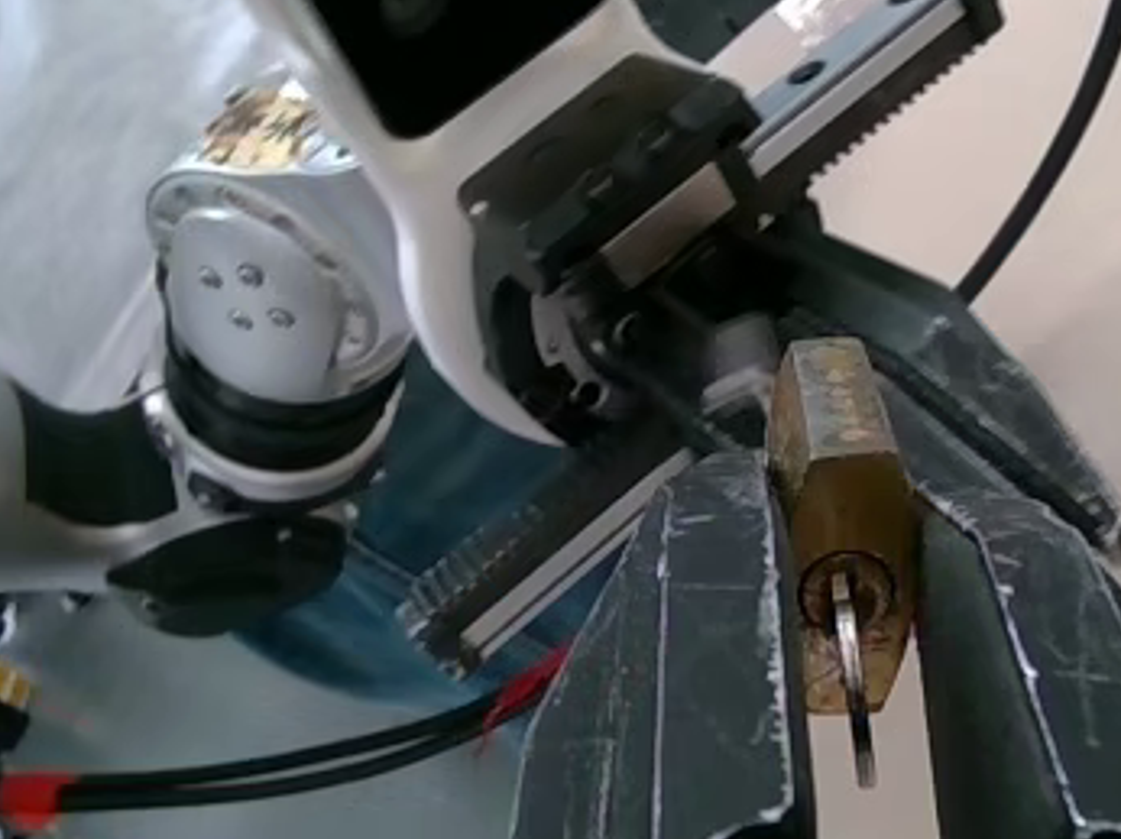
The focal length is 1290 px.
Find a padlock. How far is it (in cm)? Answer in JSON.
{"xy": [840, 519], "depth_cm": 9.5}
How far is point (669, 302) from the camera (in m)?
0.17
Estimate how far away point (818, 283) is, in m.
0.17
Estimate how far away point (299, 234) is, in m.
0.25
